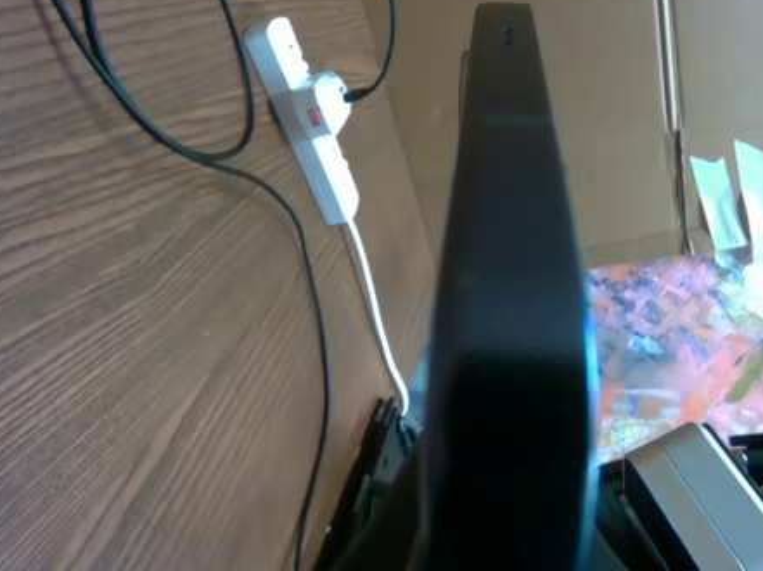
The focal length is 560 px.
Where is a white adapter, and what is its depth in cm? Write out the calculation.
Pixel: (307, 96)
Endpoints: (274, 19), (357, 204)
Span in pixels = sqrt((357 - 274)**2 + (204 - 19)**2) = 203 px
Real span ~ 20.2 cm
Depth = focal length * real span / span in pixels = 560 * 20.2 / 203 = 55.7 cm
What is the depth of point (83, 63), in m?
0.32
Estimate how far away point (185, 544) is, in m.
0.33
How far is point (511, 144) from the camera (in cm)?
7.9
